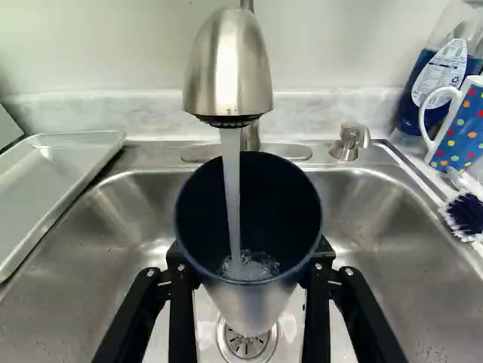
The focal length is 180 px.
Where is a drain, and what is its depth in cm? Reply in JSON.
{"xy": [247, 345], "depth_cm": 30.0}
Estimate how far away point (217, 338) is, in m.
0.305
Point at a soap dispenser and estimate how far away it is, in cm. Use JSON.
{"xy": [349, 141], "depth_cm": 30.5}
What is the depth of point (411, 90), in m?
0.291
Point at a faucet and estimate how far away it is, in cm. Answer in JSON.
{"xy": [231, 63], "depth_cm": 8.7}
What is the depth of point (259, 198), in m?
0.152
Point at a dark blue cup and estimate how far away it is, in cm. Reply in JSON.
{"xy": [248, 299], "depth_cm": 9.1}
